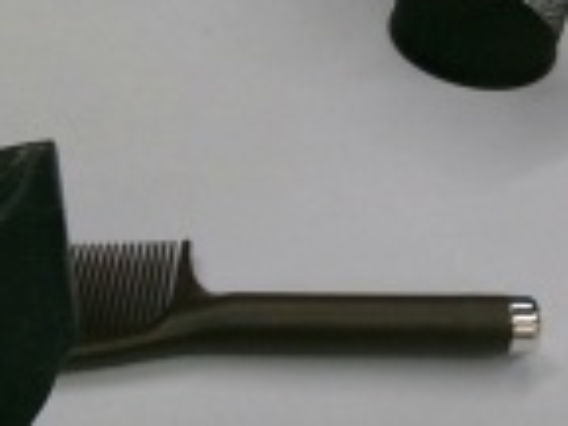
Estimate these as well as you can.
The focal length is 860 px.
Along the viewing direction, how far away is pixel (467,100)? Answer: 14.8 inches or so.
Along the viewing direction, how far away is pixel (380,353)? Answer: 10.9 inches or so.
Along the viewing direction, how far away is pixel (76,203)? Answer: 12.5 inches or so.
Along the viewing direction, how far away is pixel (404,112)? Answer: 14.4 inches or so.
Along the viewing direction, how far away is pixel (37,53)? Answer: 14.9 inches or so.
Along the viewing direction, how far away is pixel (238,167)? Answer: 13.2 inches or so.
